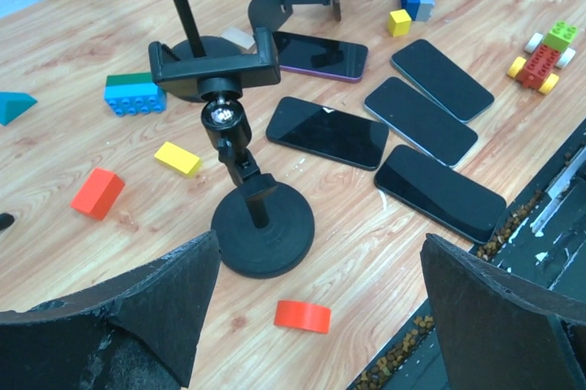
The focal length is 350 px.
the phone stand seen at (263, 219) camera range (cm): 35
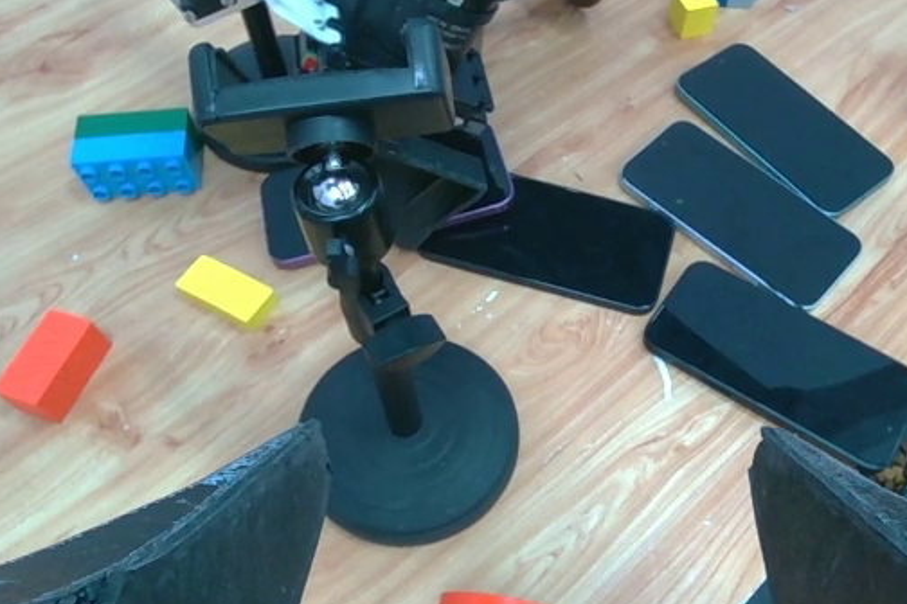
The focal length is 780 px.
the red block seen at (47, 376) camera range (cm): 38
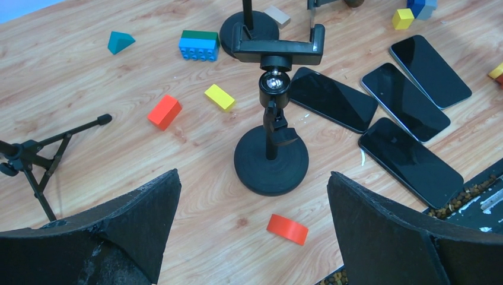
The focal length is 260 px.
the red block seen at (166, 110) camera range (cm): 40
